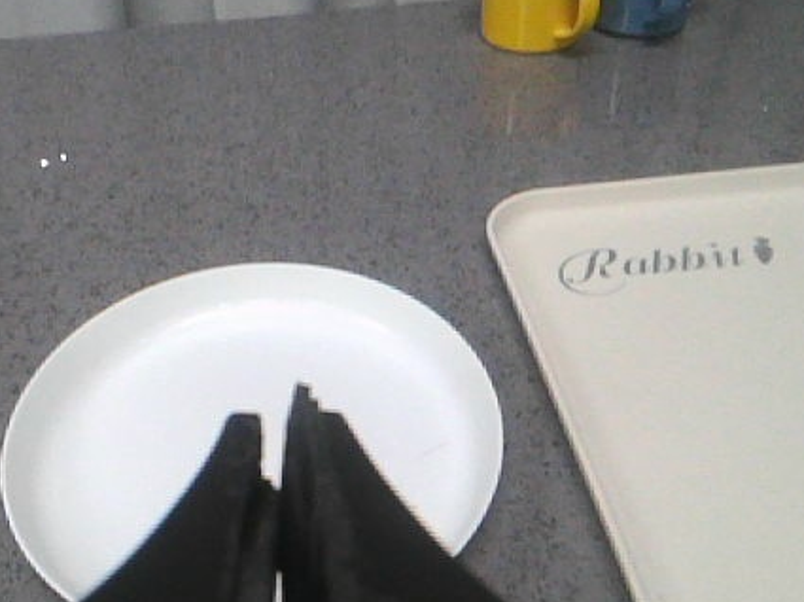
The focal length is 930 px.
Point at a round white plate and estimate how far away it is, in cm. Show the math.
Position in the image: (118, 421)
Opposite edges: (2, 453), (492, 389)
Size in pixels = √((492 − 2)² + (453 − 389)²) = 494 px
Actual size ≈ 18.7 cm
Depth = focal length × actual size ÷ size in pixels = 930 × 18.7 ÷ 494 = 35.2 cm
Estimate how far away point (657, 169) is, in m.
0.498
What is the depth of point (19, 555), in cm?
33.7
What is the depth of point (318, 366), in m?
0.400
